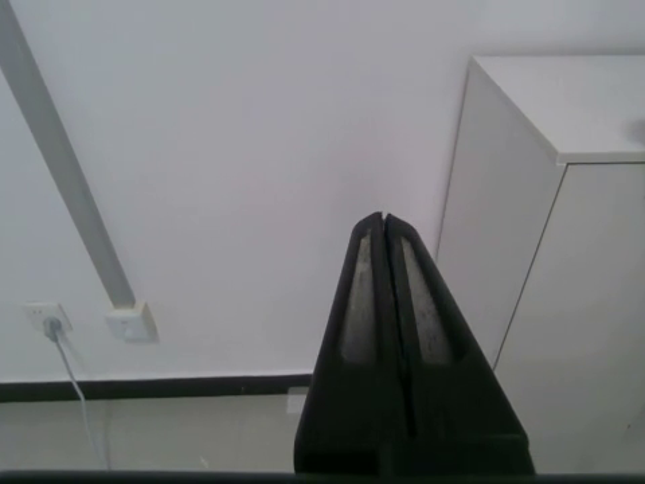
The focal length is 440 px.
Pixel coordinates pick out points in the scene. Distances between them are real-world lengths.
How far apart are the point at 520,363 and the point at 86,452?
92.4 cm

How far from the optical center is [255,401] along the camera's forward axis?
3.371 ft

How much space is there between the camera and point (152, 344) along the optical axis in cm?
93.2

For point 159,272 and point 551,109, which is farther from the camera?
point 159,272

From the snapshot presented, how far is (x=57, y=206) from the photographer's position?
2.324 feet

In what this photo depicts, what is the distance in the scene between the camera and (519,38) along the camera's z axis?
21.54 inches

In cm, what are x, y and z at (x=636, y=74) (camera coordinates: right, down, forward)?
(35.1, -18.8, 47.2)

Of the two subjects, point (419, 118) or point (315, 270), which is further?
point (315, 270)

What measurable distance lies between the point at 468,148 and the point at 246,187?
0.332 metres

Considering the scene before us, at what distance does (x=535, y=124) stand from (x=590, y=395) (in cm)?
40.8

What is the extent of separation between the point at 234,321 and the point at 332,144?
0.433 m

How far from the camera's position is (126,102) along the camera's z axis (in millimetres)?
603

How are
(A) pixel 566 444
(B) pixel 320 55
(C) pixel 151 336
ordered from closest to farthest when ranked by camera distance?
(B) pixel 320 55 → (A) pixel 566 444 → (C) pixel 151 336

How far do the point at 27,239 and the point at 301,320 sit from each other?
1.614 feet

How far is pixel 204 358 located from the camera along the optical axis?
3.154ft

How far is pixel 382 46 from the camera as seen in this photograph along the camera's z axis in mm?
556

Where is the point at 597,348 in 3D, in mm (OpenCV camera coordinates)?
(325, 127, 500)

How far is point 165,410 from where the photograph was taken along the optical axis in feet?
3.351

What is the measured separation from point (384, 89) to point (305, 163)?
15.7 cm

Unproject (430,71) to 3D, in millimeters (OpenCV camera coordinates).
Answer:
(143, -224, 575)

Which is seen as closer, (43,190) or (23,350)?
(43,190)

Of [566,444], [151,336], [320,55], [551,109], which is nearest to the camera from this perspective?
[551,109]

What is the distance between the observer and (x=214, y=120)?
0.617 meters
